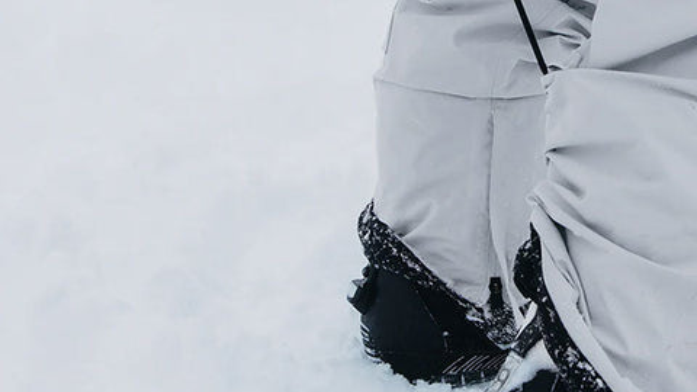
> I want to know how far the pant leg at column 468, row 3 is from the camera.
Approximately 1.27 m.
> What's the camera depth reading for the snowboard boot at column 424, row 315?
Approximately 1.23 m.
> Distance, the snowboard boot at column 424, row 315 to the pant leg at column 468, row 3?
Looks like 0.24 m.
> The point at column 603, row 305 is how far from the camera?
I'd estimate 0.95 m.
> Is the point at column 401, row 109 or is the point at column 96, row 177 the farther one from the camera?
The point at column 96, row 177 is more distant.
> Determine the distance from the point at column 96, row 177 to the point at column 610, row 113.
0.71 m
